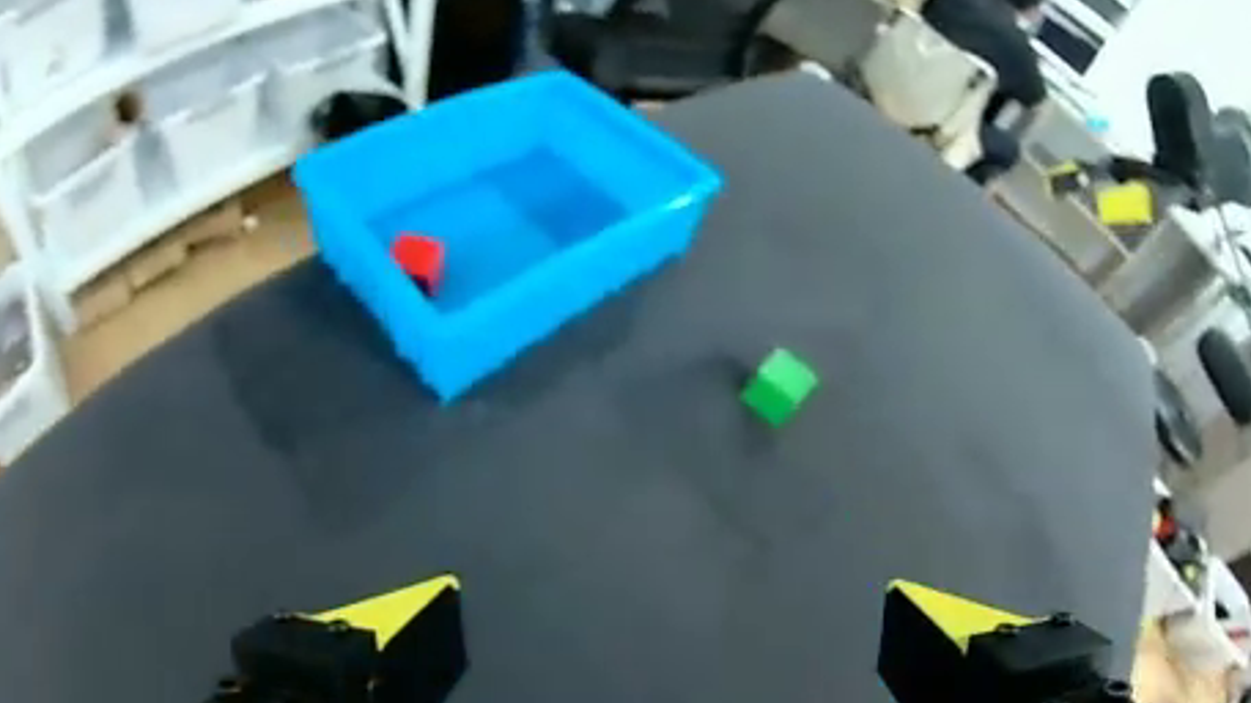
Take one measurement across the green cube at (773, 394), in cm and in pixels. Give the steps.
True size: about 4.3 cm
Opposite edges: (757, 415), (800, 361)
Size in the image = sqrt((800 - 757)^2 + (415 - 361)^2) = 69 px
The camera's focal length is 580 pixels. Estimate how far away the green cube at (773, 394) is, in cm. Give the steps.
Distance = focal length * true size / size in the image = 580 * 4.3 / 69 = 36.1 cm
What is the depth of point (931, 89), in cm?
163.2
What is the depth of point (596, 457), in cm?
30.8
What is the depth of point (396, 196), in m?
0.355
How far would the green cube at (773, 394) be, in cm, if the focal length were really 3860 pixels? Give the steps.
Distance = focal length * true size / size in the image = 3860 * 4.3 / 69 = 240.6 cm
